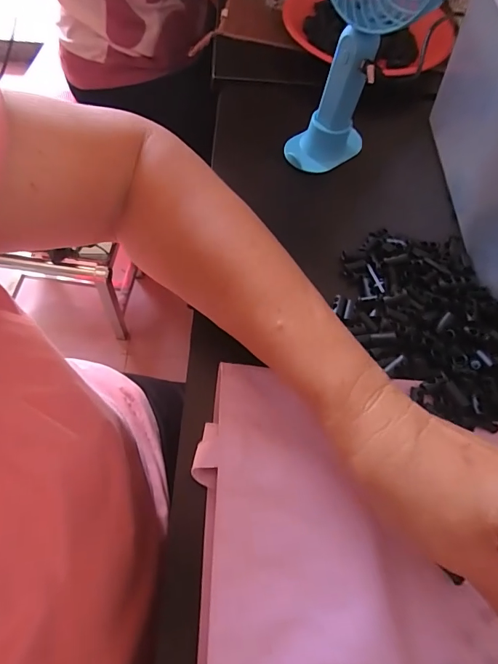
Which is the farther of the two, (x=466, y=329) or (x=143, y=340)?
(x=143, y=340)

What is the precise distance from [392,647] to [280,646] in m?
0.060

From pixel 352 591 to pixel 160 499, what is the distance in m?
0.216

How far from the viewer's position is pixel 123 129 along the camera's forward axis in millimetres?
248

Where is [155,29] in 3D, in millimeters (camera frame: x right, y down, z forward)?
(-160, -519, 655)

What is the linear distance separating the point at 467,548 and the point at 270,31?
1.869 ft

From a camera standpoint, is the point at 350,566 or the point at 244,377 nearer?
the point at 350,566

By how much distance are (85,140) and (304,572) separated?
0.887ft

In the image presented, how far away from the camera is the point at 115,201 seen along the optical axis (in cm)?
25.2

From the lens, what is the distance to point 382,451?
8.19 inches

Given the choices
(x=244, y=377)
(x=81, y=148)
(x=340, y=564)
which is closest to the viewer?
(x=81, y=148)

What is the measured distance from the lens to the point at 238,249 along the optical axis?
9.62 inches

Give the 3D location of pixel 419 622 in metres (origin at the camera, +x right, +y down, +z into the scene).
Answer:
(0.090, 0.154, 0.251)

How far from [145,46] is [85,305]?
0.639 m

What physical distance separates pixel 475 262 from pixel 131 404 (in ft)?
1.180

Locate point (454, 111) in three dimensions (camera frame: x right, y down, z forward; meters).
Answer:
(0.207, -0.226, 0.421)

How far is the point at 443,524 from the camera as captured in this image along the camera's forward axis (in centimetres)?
19.4

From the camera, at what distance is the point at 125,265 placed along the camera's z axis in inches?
44.67

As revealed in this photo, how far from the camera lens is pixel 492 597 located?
0.704 ft

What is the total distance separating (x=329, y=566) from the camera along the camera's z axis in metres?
0.248

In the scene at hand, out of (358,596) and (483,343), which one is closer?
(358,596)

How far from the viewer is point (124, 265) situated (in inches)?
44.69

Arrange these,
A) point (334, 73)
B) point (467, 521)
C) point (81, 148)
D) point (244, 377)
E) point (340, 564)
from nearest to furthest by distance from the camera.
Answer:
1. point (467, 521)
2. point (81, 148)
3. point (340, 564)
4. point (244, 377)
5. point (334, 73)
